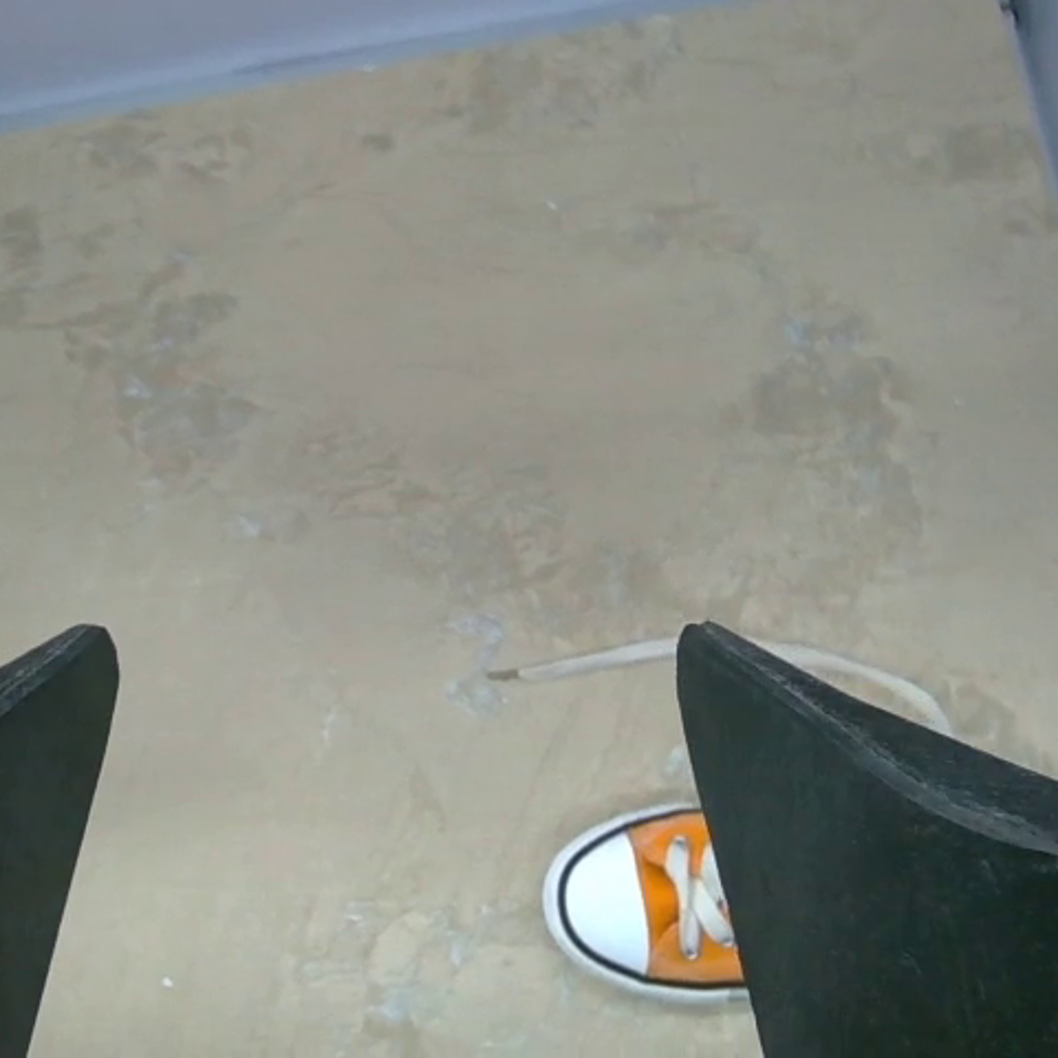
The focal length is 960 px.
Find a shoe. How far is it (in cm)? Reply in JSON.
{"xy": [635, 909], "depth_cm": 43.8}
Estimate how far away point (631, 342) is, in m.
0.573
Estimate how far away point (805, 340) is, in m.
0.551
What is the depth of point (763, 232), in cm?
57.7
